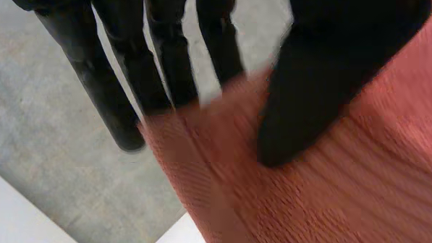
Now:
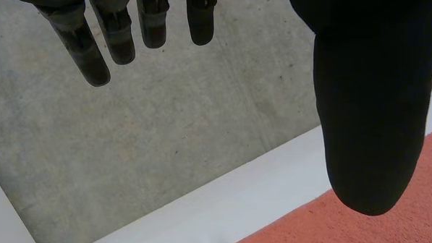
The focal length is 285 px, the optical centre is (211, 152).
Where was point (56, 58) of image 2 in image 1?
[43, 38]
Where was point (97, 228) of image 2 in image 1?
[156, 223]
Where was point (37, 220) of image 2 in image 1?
[89, 232]
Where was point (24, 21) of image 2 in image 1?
out of view
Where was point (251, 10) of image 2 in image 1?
out of view
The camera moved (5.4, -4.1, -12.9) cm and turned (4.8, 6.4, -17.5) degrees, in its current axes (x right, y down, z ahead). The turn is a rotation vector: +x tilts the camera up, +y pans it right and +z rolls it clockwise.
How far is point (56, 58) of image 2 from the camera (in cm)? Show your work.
In image 1: (43, 38)
Lens distortion: small
Corrected for the turn = (43, 38) rotated by (-4.8, -6.4, 17.5) degrees = (46, 7)
Disparity in y = 7 - 58 = -51 px
Pixels from centre = 7 - 152 = -145 px
Depth = (focal length * move down - pixels from centre * move ahead) / disparity = (285 * (-4.1) - (-145) * (-12.9)) / (-51) = (-1168.5 - 1870.5) / (-51) = -3039 / (-51) = 59.6 cm
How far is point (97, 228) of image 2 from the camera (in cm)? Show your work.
In image 1: (156, 223)
Lens distortion: small
Corrected for the turn = (156, 223) rotated by (-4.8, -6.4, 17.5) degrees = (97, 225)
Disparity in y = 225 - 228 = -3 px, too small to triangulate
Depth by eye: about 64.0 cm
